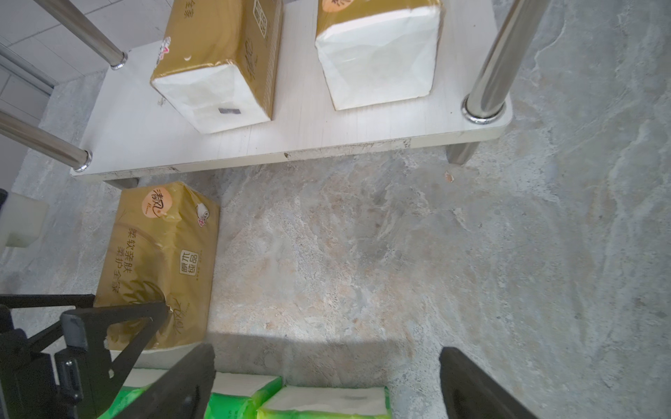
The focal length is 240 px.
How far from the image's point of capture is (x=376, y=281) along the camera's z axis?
0.783ft

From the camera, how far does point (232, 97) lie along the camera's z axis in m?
0.21

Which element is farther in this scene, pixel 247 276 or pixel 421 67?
pixel 247 276

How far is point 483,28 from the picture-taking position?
21.0 centimetres

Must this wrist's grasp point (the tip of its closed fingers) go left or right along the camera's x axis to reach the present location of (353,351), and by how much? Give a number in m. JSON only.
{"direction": "right", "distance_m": 0.027}

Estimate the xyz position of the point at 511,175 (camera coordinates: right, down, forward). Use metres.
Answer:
(0.185, -0.043, 0.233)

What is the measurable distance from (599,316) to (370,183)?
0.710 ft

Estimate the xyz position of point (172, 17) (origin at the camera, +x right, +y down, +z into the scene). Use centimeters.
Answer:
(-13.7, -17.1, 21.1)

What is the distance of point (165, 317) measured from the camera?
0.725 ft

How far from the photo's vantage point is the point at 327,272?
255mm

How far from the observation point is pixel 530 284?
204 millimetres

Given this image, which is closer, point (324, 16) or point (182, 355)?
point (324, 16)

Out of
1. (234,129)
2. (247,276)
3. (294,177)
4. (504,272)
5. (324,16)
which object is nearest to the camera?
(324,16)

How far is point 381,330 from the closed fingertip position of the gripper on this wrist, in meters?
0.15

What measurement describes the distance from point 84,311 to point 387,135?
0.26m

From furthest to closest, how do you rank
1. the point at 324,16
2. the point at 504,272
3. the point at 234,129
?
the point at 234,129
the point at 504,272
the point at 324,16

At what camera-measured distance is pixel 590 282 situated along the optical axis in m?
0.19

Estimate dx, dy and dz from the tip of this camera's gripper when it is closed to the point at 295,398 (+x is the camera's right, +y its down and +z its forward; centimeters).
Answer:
(-2.5, 8.7, 10.1)

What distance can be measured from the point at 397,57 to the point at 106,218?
467 mm

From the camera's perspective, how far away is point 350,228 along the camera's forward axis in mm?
262

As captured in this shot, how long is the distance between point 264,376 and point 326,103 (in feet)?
0.86

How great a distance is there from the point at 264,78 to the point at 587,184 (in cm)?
31.3

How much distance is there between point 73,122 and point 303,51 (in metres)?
0.55

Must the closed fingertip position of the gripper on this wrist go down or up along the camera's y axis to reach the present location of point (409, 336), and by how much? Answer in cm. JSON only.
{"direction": "down", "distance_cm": 4.9}

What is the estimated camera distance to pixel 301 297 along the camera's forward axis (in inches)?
10.05

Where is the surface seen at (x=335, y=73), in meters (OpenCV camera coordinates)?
(0.009, -0.108, 0.185)
